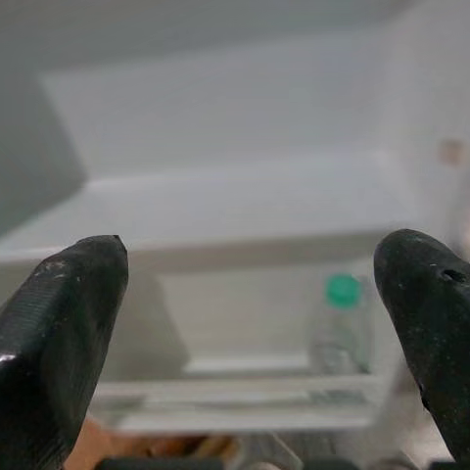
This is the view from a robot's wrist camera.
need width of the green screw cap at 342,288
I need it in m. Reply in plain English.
To fit around the green screw cap at 342,288, the fingers should spread 0.028 m.

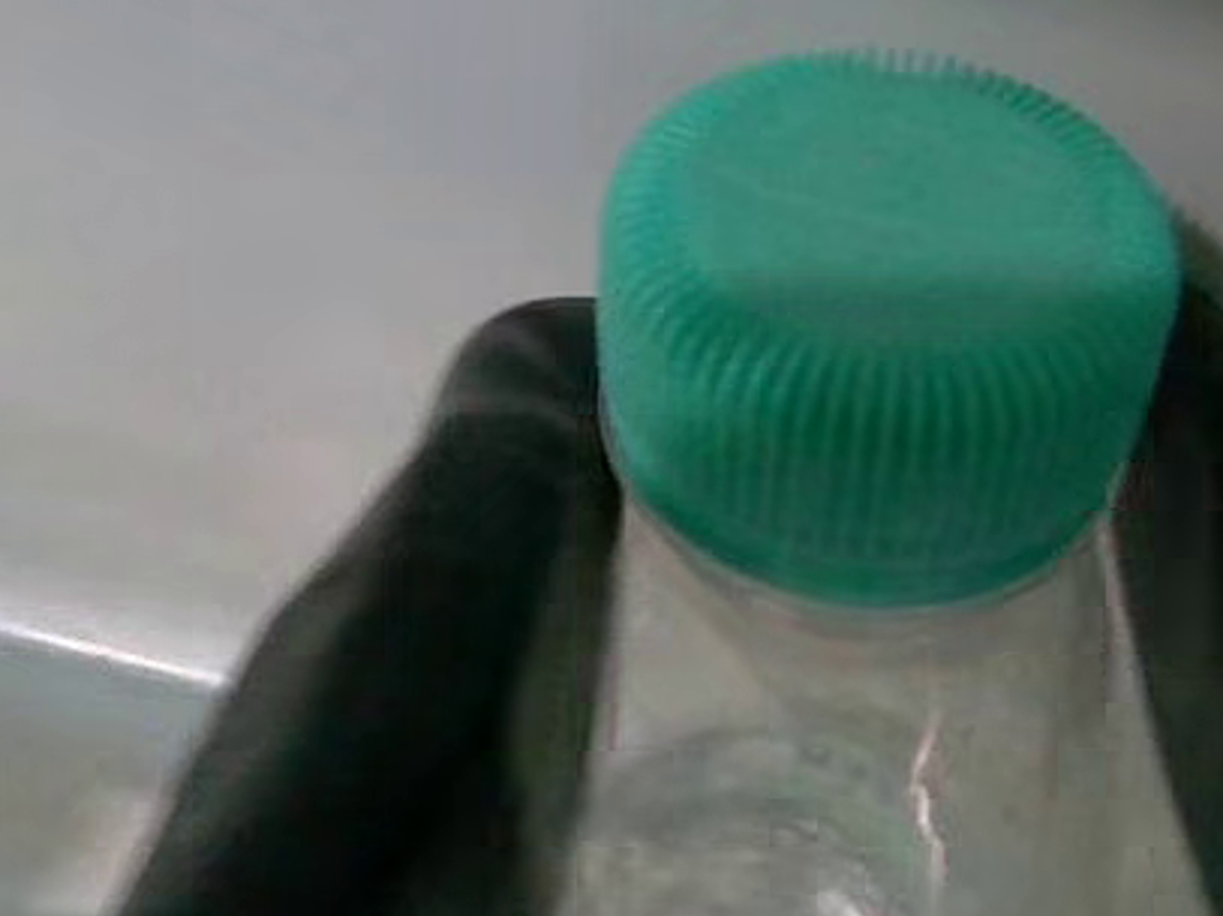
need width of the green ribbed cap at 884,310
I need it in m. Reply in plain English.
To fit around the green ribbed cap at 884,310, the fingers should spread 0.034 m.

